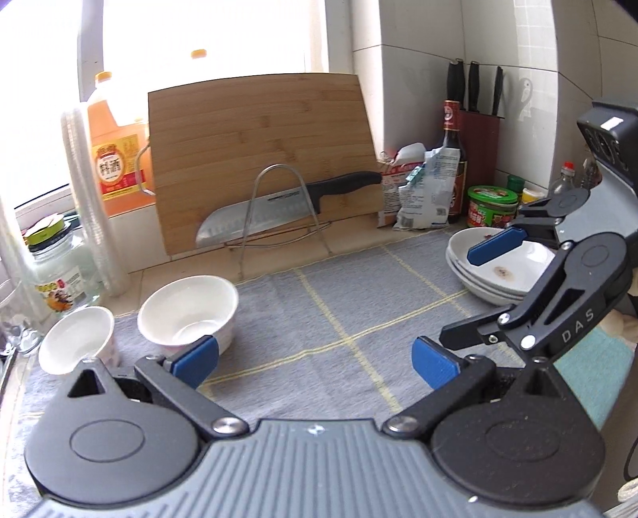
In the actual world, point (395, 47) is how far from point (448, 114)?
My estimate is 17.7 centimeters.
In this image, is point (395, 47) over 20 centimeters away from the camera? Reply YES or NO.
YES.
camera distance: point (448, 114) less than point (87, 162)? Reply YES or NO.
NO.
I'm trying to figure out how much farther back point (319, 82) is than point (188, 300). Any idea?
Close to 9.6 centimeters.
